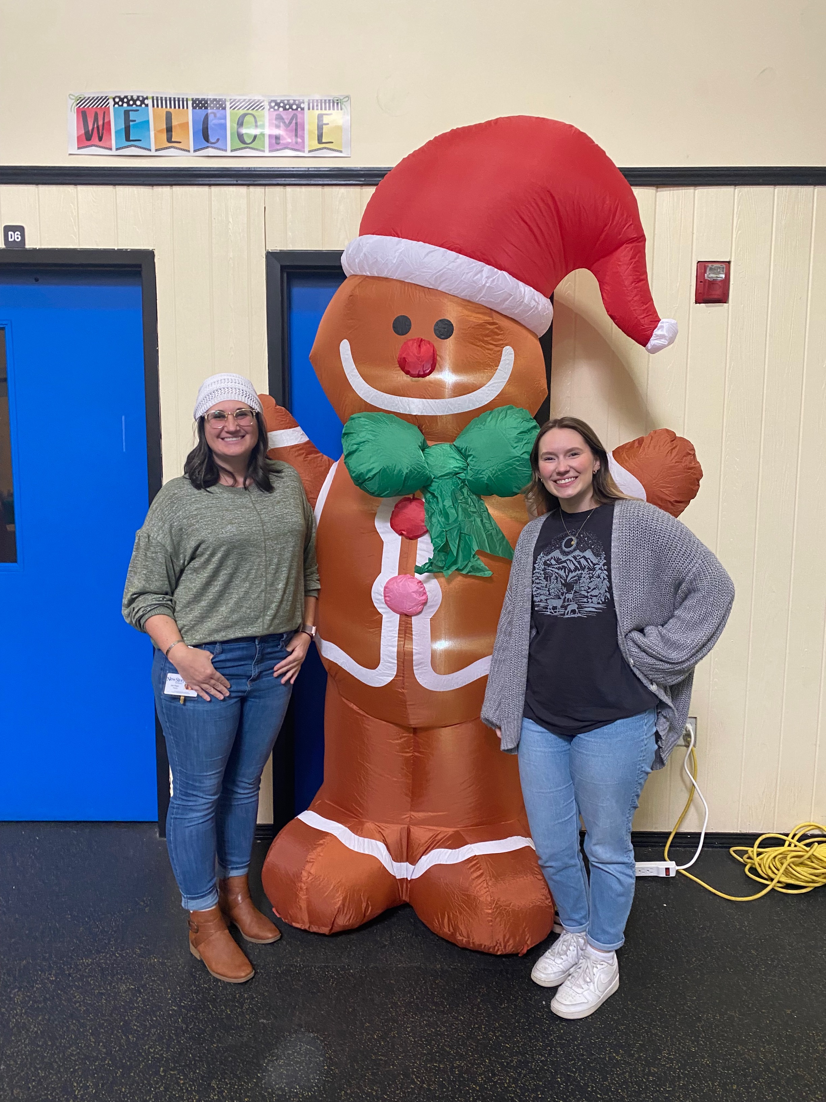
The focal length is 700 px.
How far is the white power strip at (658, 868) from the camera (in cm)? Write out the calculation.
Edges: (635, 868), (677, 868)
Real size ≈ 13.1 cm
Size in pixels = 677 - 635 = 42 px
Distance = focal length × real size / size in pixels = 700 × 13.1 / 42 = 218.3 cm
